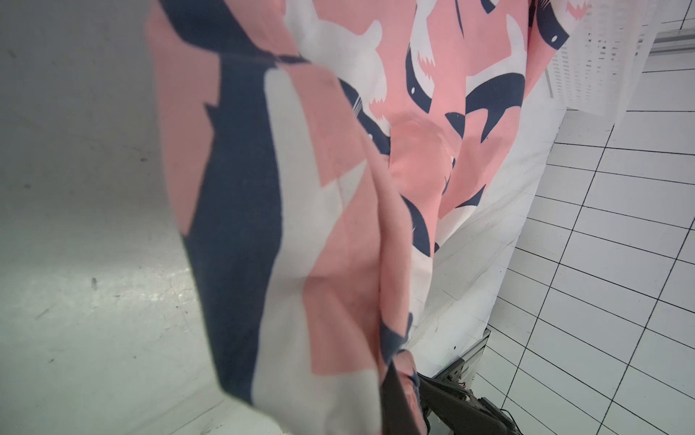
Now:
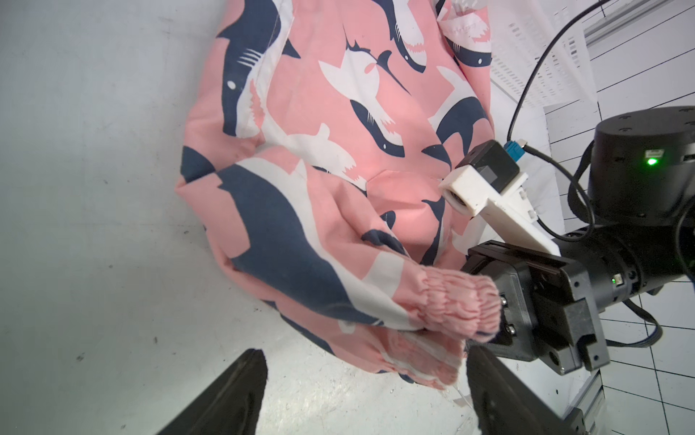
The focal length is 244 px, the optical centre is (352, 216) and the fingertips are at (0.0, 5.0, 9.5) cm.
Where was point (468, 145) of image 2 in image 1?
[489, 130]
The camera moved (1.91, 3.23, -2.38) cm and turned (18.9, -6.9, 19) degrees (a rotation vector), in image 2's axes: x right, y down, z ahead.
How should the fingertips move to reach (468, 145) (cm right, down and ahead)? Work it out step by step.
Same point in image 1: (489, 130)
Lens distortion: small, but non-square pixels can throw off triangulation
Depth by eye ≈ 28.3 cm
Right of the camera ≈ 13.5 cm
Down from the camera ≈ -7.7 cm
From the fingertips = (right, down, depth) - fingertips = (13.5, -7.7, 28.3) - (0.0, 5.0, 9.5) = (13.5, -12.7, 18.8) cm
Between the fingers? no
